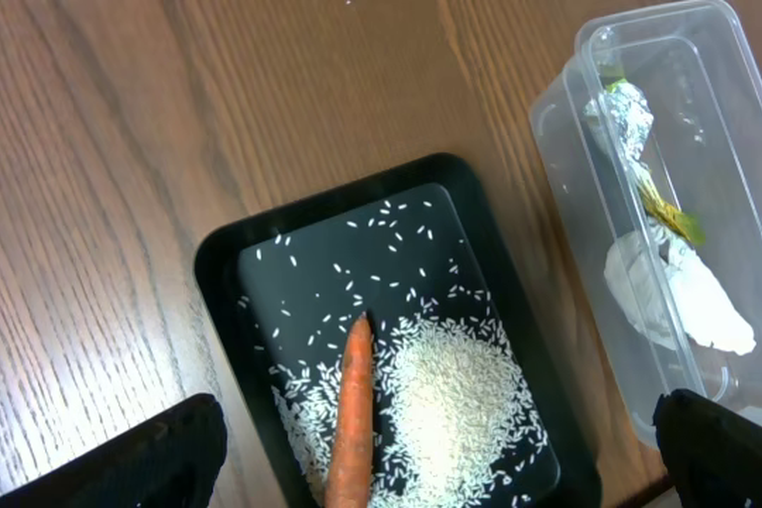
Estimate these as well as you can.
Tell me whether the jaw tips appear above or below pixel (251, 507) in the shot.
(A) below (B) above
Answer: (B)
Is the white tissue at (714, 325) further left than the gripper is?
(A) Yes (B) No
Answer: (B)
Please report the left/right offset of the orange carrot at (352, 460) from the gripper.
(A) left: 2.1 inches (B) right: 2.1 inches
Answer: (A)
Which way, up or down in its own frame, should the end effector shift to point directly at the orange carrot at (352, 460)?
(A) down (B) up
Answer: (A)
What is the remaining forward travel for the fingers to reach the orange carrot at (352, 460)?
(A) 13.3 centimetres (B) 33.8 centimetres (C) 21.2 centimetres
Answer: (A)
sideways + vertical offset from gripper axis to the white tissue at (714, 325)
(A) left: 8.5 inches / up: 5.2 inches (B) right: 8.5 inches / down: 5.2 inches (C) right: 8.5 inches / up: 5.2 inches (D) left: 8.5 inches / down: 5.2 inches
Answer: (B)
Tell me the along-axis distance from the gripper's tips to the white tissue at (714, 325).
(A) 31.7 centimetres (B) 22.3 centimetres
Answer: (B)
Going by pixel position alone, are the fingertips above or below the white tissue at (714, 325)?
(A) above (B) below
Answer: (B)
